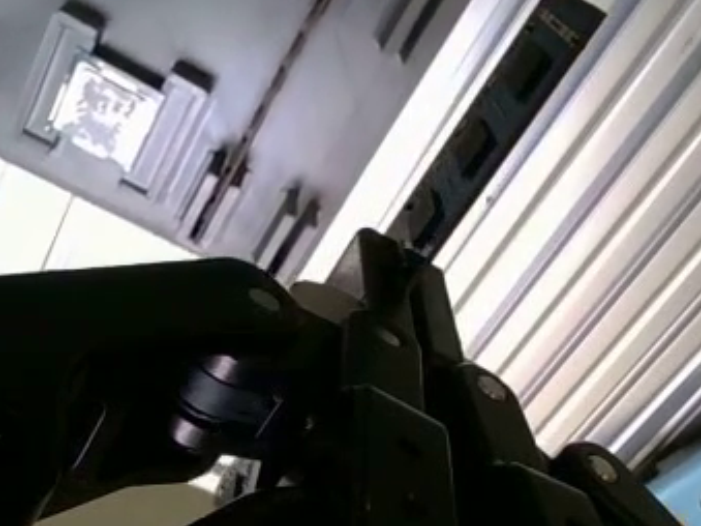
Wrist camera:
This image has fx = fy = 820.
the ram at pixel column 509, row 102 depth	15 cm
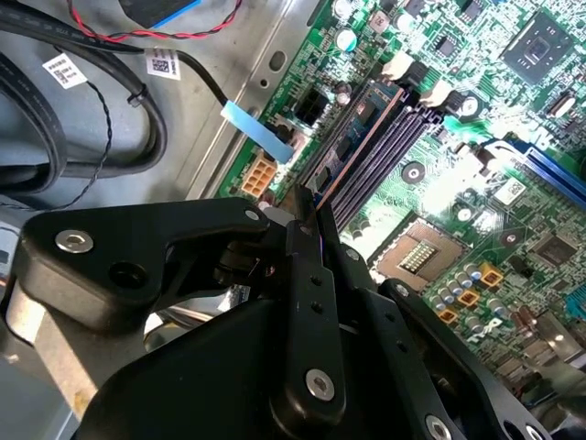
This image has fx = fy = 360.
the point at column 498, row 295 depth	23 cm
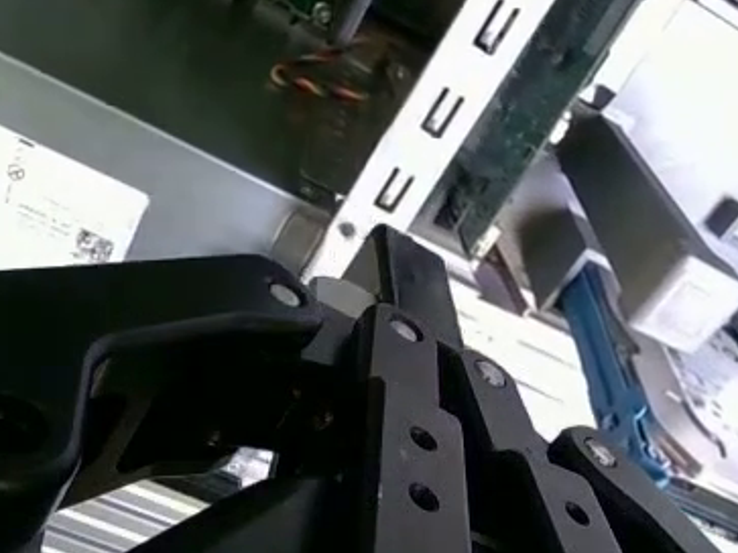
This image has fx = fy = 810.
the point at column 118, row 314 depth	9 cm
